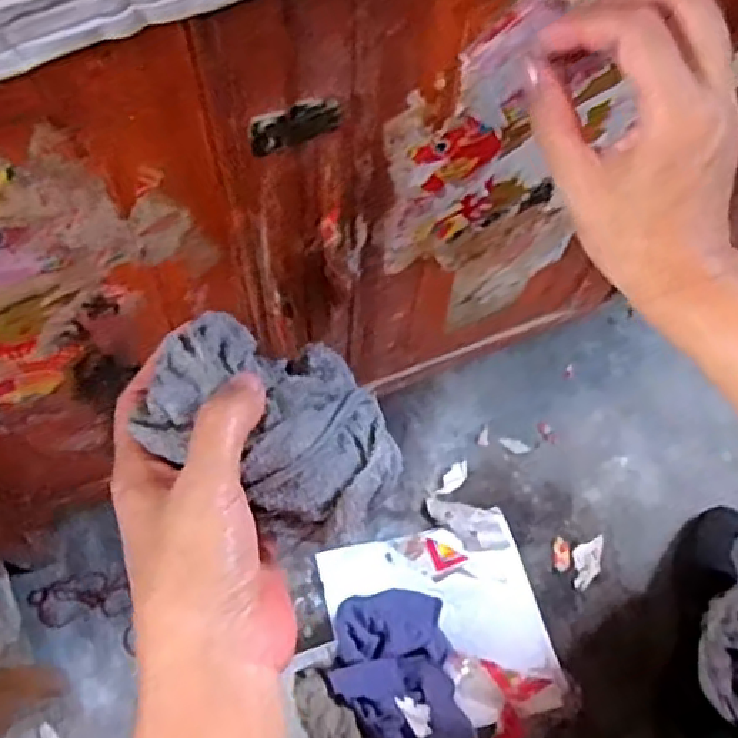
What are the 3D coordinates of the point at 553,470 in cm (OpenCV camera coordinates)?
(20.8, 11.5, 90.2)

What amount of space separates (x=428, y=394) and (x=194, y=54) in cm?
66.9

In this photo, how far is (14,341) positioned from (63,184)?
0.127 metres

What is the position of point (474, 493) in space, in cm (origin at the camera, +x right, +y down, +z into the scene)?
(11.8, 13.9, 89.1)

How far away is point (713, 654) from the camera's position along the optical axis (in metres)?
0.713

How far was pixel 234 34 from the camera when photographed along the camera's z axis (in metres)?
0.298

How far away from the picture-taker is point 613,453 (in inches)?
35.99

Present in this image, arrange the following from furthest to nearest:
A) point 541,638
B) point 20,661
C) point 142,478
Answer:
1. point 541,638
2. point 20,661
3. point 142,478

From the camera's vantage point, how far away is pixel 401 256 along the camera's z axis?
512mm

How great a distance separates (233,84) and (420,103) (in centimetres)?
10.2

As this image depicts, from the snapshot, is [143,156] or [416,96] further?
[416,96]

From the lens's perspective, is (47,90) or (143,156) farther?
(143,156)

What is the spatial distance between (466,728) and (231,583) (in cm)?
56.2

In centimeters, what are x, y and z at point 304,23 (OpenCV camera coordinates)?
(-2.4, -13.2, 30.8)

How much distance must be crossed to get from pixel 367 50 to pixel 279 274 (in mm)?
144

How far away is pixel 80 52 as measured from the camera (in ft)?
0.930

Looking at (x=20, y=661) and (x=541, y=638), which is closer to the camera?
(x=20, y=661)

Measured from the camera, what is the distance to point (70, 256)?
38.3cm

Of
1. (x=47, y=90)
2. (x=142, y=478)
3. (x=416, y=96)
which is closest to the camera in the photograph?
(x=47, y=90)

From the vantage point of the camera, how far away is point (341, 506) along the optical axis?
333 mm

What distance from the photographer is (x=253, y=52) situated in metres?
0.310

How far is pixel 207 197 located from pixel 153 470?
0.132m

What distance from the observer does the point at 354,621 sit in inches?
30.68
